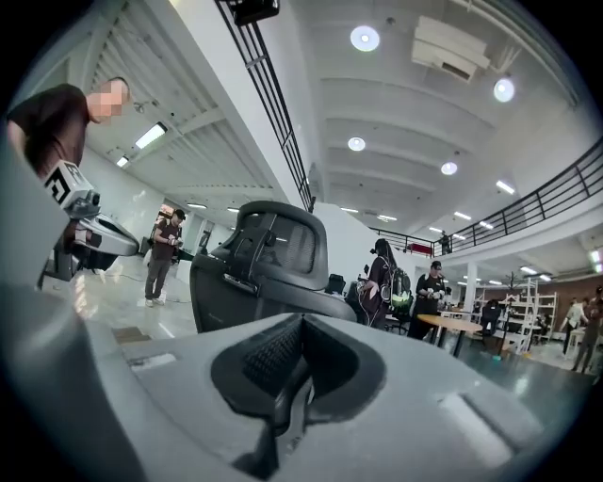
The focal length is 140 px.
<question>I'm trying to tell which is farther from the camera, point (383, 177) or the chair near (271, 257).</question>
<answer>Point (383, 177) sits farther back.</answer>
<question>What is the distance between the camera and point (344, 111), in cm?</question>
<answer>The camera is 336.4 cm from point (344, 111).</answer>
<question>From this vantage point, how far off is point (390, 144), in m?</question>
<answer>Somewhere near 4.061 m.</answer>
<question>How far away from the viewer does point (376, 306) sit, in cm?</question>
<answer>The depth is 133.4 cm.</answer>
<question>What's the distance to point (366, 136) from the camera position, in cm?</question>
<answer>It's 411.4 cm away.</answer>
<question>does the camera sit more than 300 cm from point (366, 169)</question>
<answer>yes</answer>
